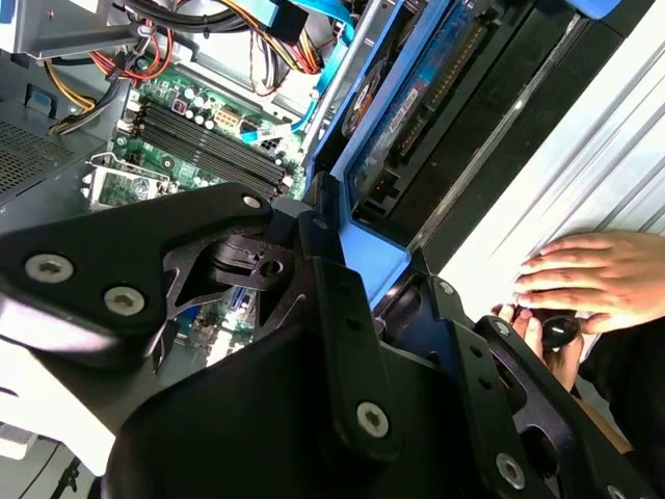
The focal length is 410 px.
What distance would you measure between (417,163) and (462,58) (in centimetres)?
3.3

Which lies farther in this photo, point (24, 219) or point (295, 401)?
point (24, 219)

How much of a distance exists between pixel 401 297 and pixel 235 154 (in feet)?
0.899

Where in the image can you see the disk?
[416,94]

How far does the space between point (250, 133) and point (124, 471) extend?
0.291m

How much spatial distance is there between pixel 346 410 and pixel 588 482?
0.184 ft

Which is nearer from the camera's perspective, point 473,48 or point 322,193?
point 473,48

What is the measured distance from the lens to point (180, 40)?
33.5cm

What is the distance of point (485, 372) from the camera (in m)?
0.090

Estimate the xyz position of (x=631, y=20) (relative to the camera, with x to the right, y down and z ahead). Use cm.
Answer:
(12.9, -9.7, 17.5)

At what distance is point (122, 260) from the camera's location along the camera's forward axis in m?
0.074

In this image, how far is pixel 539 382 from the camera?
0.104 m

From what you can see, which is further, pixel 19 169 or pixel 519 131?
pixel 19 169

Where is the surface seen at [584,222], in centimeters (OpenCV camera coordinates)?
(25.9, -2.5, 41.6)

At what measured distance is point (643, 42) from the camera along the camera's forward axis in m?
0.334

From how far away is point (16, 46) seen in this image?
0.202 meters

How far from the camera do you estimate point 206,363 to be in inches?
16.94

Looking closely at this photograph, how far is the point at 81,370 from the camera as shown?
0.214 feet
